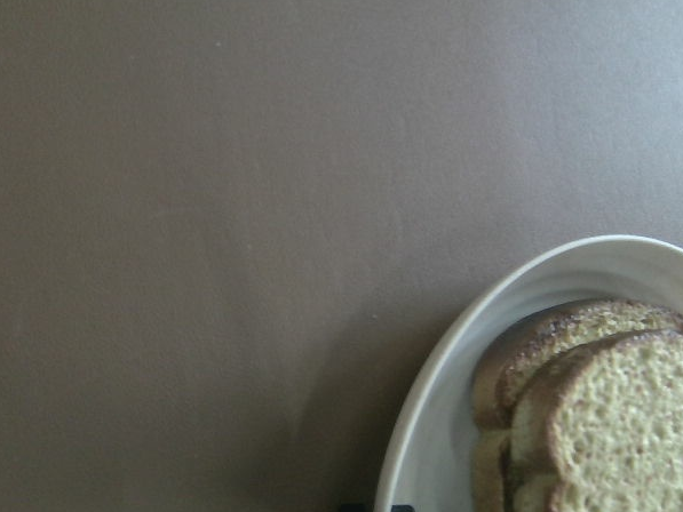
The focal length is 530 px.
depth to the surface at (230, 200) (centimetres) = 16.1
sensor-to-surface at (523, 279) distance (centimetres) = 18.0
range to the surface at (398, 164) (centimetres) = 18.5
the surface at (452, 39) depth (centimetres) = 19.8
